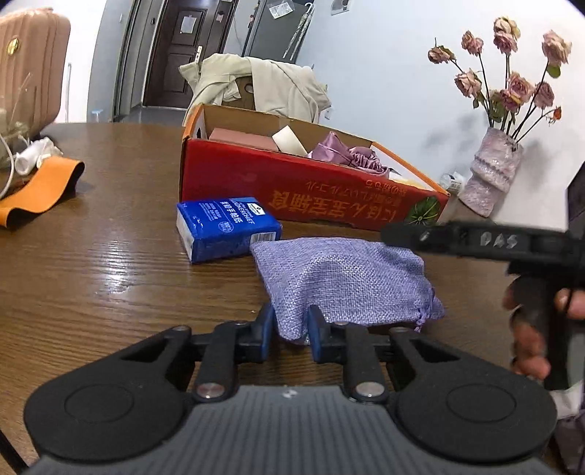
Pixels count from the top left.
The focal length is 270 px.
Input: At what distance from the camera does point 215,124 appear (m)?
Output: Its depth is about 0.393 m.
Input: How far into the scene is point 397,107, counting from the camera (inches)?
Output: Depth: 42.0 in.
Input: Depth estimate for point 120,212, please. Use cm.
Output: Close to 21.1 cm.
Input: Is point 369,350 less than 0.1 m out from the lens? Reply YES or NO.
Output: YES
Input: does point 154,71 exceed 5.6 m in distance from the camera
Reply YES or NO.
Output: NO
